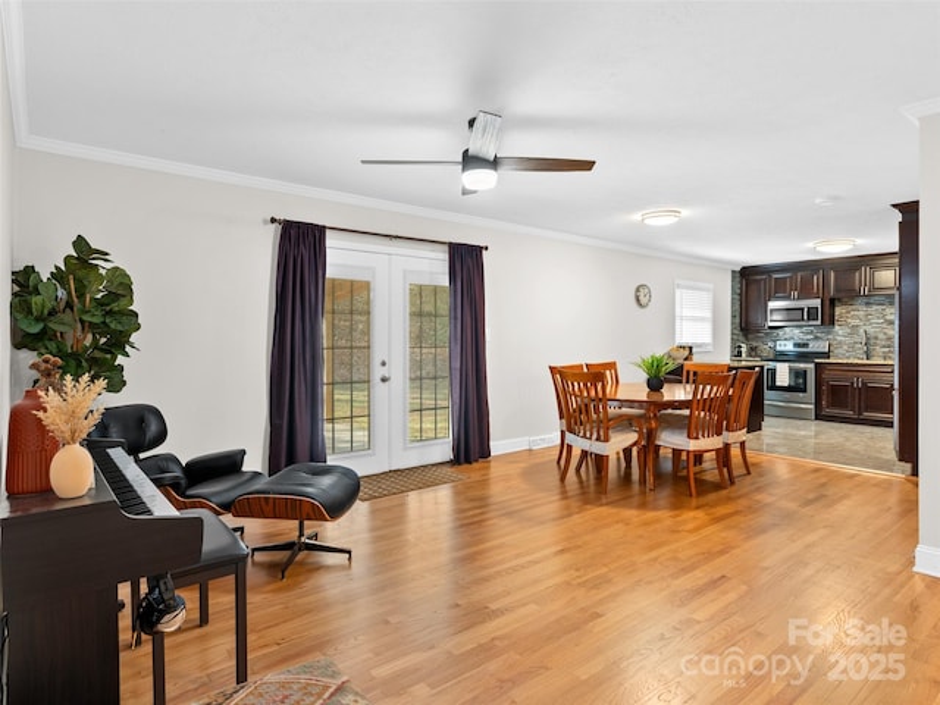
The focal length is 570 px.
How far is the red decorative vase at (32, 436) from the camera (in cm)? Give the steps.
Opposite edges: (36, 389), (29, 494)
Actual size ≈ 29.2 cm
Size in pixels = √((36 − 29)² + (494 − 389)²) = 105 px
Depth = focal length × actual size / size in pixels = 570 × 29.2 / 105 = 158.5 cm
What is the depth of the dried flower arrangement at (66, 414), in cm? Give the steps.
Opposite edges: (68, 374), (68, 445)
Actual size ≈ 19.7 cm
Size in pixels = 445 − 374 = 71 px
Depth = focal length × actual size / size in pixels = 570 × 19.7 / 71 = 158.2 cm
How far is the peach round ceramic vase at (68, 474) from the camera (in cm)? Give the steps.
Opposite edges: (71, 444), (71, 499)
Actual size ≈ 14.8 cm
Size in pixels = 499 − 444 = 55 px
Depth = focal length × actual size / size in pixels = 570 × 14.8 / 55 = 153.4 cm
